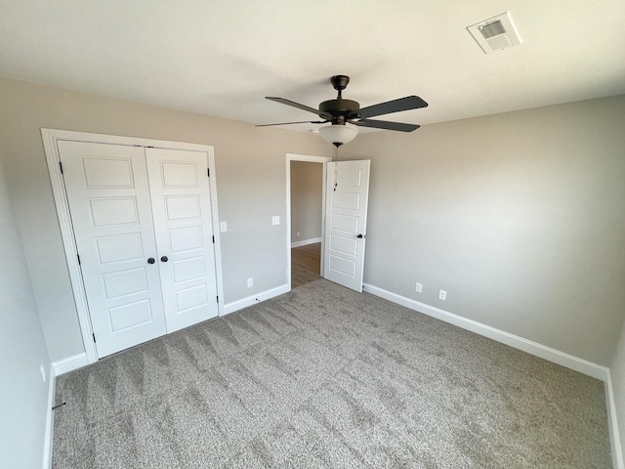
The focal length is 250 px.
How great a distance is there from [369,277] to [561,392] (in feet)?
7.50

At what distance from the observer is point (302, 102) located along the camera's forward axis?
90.0 inches

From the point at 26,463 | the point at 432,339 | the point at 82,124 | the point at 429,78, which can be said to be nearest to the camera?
the point at 26,463

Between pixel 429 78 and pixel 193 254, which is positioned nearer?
pixel 429 78

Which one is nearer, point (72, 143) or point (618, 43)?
point (618, 43)

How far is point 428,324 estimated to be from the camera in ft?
10.1

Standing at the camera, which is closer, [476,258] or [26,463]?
[26,463]

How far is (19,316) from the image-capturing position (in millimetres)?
1548

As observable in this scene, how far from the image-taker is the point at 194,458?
1562mm

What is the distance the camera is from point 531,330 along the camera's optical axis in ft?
8.48

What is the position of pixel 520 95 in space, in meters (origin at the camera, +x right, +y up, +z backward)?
(1.69, 1.13, -2.02)

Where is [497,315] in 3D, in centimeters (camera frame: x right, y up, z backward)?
(207, -90, -278)

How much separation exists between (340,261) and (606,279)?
290 cm

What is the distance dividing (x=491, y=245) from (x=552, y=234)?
0.49 meters

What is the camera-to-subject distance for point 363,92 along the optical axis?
80.1 inches

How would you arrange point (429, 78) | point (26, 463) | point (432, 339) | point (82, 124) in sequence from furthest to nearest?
point (432, 339)
point (82, 124)
point (429, 78)
point (26, 463)

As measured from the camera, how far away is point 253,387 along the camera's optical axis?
6.93 feet

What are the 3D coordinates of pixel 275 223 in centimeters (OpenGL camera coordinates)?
(-54, 17, -366)

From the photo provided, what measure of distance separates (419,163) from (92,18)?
3.13 meters

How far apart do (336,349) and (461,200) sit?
2194mm

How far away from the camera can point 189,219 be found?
281cm

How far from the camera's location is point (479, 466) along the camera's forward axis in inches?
60.6

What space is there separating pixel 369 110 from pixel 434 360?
2377 mm
